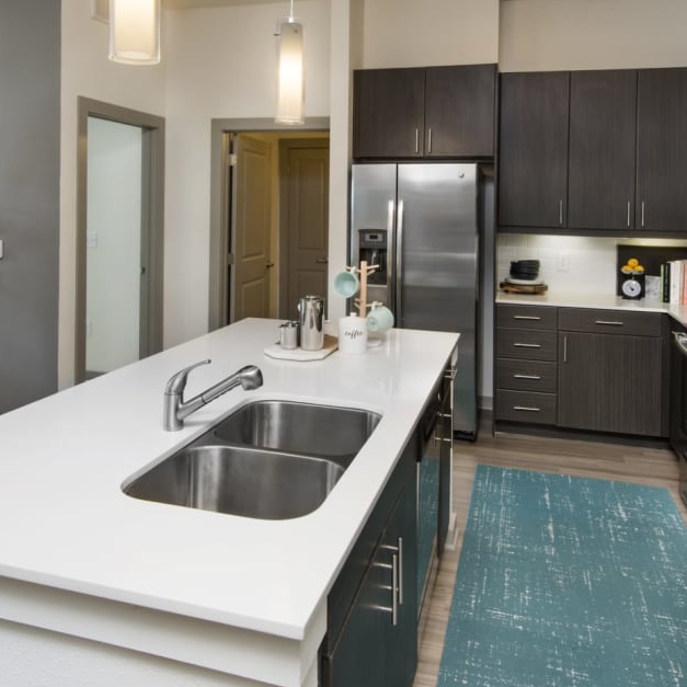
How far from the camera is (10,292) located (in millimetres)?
4228

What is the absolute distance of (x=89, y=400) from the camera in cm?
202

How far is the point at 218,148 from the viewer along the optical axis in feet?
16.4

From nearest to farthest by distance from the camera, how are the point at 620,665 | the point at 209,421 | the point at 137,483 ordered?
the point at 137,483 < the point at 209,421 < the point at 620,665

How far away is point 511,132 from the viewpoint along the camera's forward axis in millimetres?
4501

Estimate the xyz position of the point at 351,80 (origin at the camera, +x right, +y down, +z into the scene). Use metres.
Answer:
(0.05, -1.70, 4.40)

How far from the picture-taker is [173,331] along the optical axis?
530 cm

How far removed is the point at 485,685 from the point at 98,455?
1414mm

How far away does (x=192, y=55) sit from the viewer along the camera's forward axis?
16.4ft

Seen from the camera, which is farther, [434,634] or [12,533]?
[434,634]

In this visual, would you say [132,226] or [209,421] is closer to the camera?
[209,421]

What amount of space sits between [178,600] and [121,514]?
0.32 meters

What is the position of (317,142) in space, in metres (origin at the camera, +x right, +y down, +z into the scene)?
(-0.25, -1.90, 6.50)

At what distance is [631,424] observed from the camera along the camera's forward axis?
14.4ft

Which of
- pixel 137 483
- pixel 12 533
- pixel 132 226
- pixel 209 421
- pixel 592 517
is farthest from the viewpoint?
pixel 132 226

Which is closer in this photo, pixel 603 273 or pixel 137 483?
pixel 137 483

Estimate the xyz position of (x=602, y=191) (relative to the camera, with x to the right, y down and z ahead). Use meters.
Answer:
(1.63, -0.97, 4.42)

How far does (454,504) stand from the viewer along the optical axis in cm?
352

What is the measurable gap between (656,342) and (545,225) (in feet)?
3.23

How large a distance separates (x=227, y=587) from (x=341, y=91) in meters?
3.88

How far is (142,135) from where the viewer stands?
16.6ft

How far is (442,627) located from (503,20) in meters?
3.96

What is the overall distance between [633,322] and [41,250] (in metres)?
3.58
